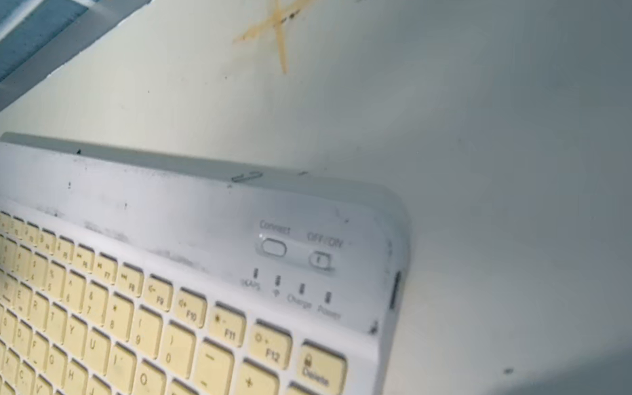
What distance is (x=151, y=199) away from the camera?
16.5cm

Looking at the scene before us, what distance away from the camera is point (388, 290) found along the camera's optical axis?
0.116 meters

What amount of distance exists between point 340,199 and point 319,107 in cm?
2.7

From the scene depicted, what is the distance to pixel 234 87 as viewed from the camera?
15.5cm

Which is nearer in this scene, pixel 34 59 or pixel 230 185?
pixel 230 185

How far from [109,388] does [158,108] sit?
0.105 m

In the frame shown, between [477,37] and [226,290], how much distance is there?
0.091 metres

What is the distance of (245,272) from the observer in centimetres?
13.8

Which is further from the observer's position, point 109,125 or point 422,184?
point 109,125

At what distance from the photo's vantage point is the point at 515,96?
0.114m

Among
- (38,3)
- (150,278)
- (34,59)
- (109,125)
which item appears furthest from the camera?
(34,59)

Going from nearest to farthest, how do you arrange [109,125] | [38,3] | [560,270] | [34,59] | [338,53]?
[560,270] < [338,53] < [109,125] < [38,3] < [34,59]

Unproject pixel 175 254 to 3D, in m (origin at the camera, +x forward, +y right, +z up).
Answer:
(0.154, -0.050, -0.019)

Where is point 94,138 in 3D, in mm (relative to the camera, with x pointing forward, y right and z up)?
(195, -102, 25)

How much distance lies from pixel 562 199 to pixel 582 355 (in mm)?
29

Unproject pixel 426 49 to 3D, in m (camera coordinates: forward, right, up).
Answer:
(0.124, 0.025, 0.034)

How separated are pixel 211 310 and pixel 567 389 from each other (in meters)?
0.092

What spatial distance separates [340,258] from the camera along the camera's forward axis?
12.3cm

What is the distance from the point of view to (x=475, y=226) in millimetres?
111

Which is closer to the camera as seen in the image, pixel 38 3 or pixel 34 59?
pixel 38 3

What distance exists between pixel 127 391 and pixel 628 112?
16.2 centimetres

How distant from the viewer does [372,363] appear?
115 mm

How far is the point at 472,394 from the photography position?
106mm
